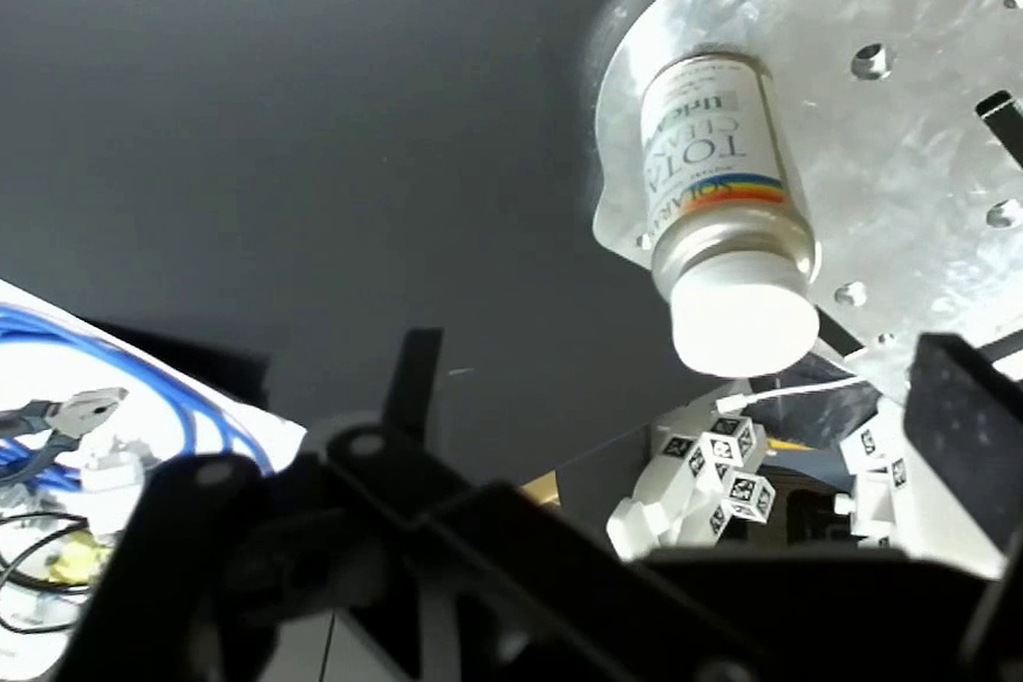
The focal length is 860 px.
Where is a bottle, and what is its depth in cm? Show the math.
Location: (729, 229)
Endpoints: (650, 240), (789, 197)
Apparent span = sqrt((789 - 650)**2 + (240 - 197)**2) = 145 px
Actual span ~ 4.2 cm
Distance from the camera = focal length * actual span / apparent span = 860 * 4.2 / 145 = 24.9 cm
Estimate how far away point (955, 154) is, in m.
0.327
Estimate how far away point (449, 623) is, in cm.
9.6
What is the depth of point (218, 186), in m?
0.388
